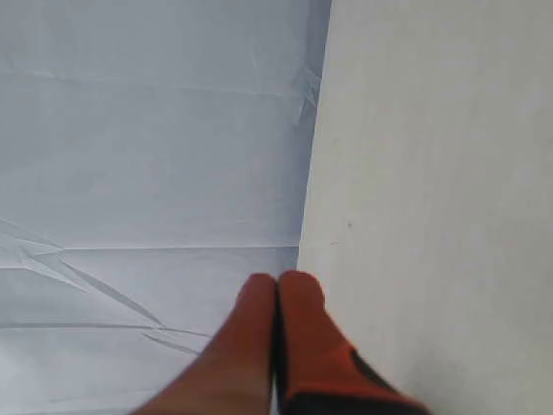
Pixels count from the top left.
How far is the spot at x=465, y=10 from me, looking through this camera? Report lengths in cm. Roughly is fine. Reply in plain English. The spot at x=465, y=10 lies at roughly 34 cm from the camera.
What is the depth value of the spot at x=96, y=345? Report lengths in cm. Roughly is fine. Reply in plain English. Seen from the camera, the spot at x=96, y=345 lies at a depth of 78 cm.
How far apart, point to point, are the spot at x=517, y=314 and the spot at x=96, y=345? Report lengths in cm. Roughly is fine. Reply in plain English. The distance from the spot at x=517, y=314 to the spot at x=96, y=345 is 67 cm.
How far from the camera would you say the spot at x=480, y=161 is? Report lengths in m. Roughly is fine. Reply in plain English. In this image, the depth of the spot at x=480, y=161 is roughly 0.33 m.
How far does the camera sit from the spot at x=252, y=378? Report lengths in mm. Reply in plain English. The range from the camera to the spot at x=252, y=378 is 73 mm.
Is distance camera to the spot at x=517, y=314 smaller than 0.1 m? no
